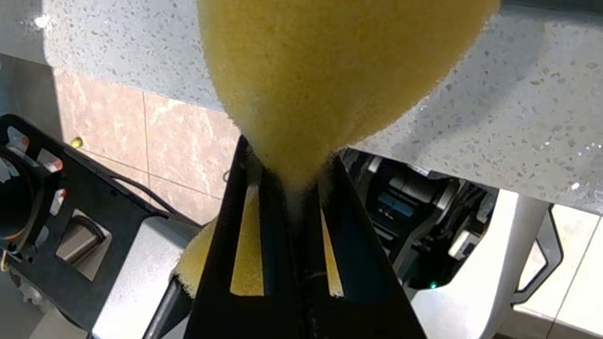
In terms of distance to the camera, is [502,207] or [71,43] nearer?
[71,43]

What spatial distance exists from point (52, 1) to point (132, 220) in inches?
8.15

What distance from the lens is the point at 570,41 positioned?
0.891ft

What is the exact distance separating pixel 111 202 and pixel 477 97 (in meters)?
0.35

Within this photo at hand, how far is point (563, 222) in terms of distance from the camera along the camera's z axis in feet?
3.89

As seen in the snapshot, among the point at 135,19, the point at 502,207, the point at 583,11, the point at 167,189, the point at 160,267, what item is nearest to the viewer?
the point at 583,11

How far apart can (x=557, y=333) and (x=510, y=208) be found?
0.52 metres

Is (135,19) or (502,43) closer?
(502,43)

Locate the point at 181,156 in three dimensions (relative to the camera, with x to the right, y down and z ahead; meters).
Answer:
(-0.373, -0.041, 1.596)

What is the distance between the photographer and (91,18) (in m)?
0.39

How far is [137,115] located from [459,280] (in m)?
1.05

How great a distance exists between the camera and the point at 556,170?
30.1 centimetres

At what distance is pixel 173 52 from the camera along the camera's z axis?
0.37m

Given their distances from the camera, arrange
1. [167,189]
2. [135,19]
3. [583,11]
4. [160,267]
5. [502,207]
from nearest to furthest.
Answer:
[583,11] < [135,19] < [160,267] < [502,207] < [167,189]

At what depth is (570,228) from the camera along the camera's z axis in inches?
46.77

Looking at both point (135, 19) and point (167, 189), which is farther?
point (167, 189)

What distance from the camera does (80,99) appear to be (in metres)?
1.68

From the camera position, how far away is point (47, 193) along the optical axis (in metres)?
0.50

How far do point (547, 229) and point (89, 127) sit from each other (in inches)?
54.68

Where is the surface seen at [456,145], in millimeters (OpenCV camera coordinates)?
(88, -14, 318)

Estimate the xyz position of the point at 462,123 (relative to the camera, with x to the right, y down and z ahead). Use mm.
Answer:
(90, -26, 311)

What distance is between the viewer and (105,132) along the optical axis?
1695 mm

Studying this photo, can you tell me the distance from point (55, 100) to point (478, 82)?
5.695 ft
